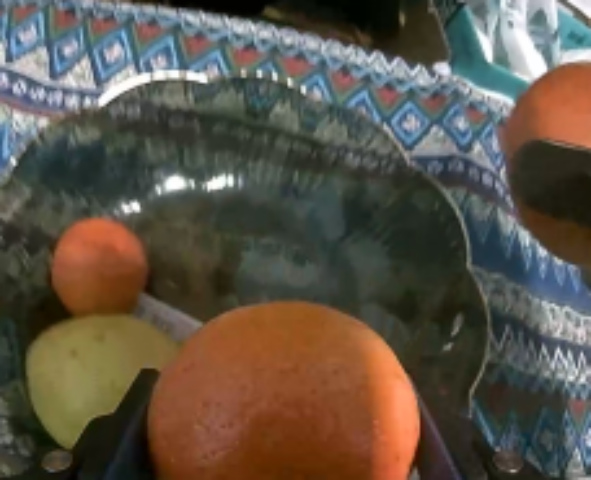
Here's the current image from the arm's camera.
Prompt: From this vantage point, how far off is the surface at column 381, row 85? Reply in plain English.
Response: It's 301 millimeters away.

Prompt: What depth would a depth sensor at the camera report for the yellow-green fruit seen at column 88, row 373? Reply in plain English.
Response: Around 136 millimeters.

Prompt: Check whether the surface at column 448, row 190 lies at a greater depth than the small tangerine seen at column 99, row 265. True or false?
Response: True.

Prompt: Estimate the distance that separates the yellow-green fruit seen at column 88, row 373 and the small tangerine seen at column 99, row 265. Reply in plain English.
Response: Looks like 54 millimeters.

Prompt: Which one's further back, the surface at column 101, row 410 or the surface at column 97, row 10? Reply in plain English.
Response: It would be the surface at column 97, row 10.

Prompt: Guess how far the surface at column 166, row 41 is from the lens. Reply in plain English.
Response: Its depth is about 266 millimeters.

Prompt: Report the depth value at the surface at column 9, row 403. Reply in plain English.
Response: It's about 163 millimeters away.

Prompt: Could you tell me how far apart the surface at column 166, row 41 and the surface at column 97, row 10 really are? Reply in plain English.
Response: I get 66 millimeters.

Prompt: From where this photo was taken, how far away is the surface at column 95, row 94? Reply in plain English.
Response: The camera is 248 millimeters from the surface at column 95, row 94.

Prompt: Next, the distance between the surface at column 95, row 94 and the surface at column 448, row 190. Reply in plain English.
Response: ~236 millimeters

